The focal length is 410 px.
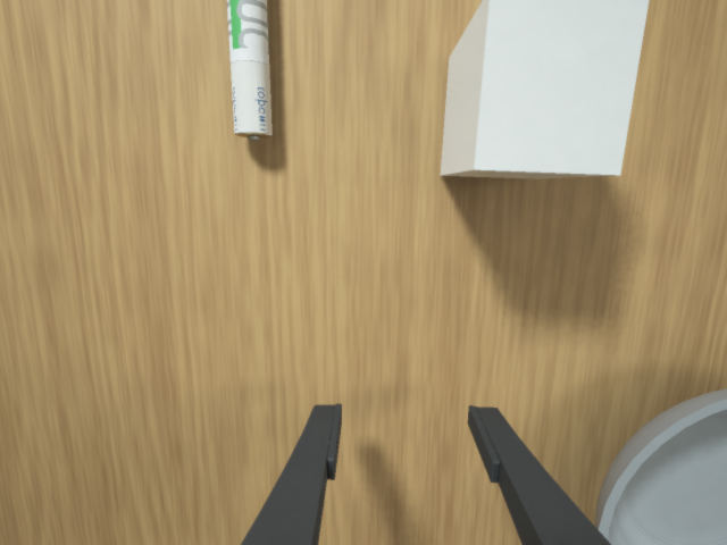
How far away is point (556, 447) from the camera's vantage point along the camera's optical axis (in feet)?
0.463

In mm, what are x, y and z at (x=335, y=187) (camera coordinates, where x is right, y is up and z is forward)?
(-9, 26, 125)

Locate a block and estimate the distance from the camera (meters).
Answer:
(542, 89), 0.078 meters

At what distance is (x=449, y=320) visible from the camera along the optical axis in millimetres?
133

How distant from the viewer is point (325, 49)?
117mm

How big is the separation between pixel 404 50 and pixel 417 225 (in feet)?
0.165

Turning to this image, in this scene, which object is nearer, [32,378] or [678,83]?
[678,83]

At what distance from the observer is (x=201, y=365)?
0.138m

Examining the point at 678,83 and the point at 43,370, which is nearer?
the point at 678,83

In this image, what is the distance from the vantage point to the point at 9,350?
139mm

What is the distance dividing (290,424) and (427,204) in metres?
0.088

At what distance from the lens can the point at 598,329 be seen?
132mm

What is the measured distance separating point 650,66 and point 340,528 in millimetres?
181

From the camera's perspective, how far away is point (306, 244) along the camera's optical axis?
129mm

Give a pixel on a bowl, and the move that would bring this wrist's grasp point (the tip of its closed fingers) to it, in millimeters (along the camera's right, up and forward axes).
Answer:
(670, 479), offset (92, -30, 22)

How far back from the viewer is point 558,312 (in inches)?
5.17

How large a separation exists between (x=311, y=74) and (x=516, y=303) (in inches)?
3.71

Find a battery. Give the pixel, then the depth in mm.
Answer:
[250, 68], 109 mm

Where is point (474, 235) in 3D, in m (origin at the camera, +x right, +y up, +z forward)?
(0.034, 0.012, 0.127)
